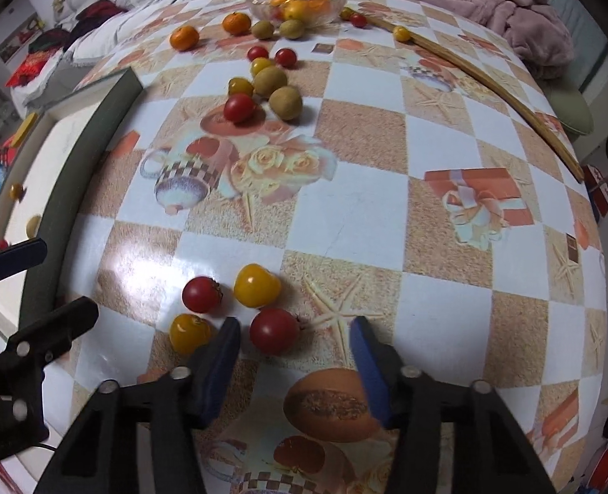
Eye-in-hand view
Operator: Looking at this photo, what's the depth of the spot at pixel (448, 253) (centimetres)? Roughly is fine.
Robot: 14
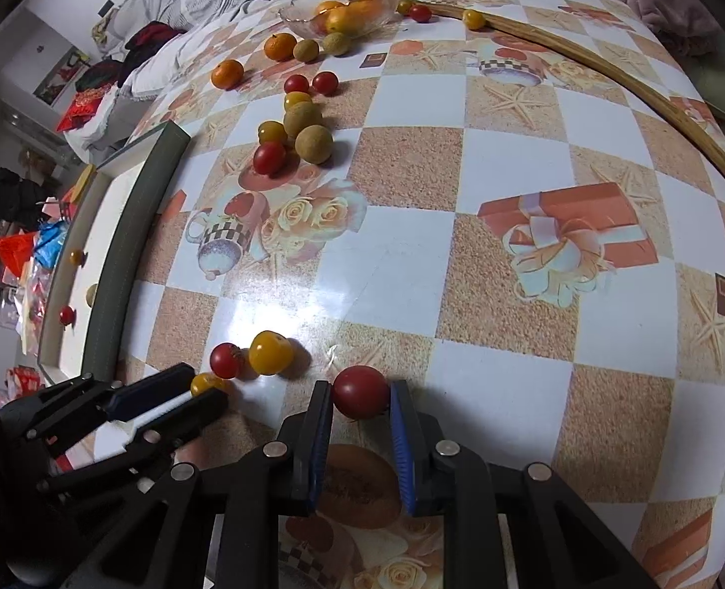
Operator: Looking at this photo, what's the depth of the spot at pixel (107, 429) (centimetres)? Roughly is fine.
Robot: 19
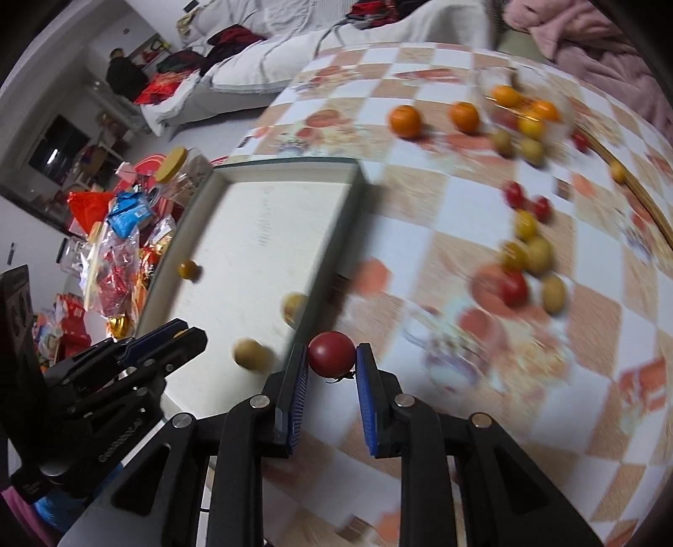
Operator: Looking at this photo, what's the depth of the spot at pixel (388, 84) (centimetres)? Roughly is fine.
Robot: 28
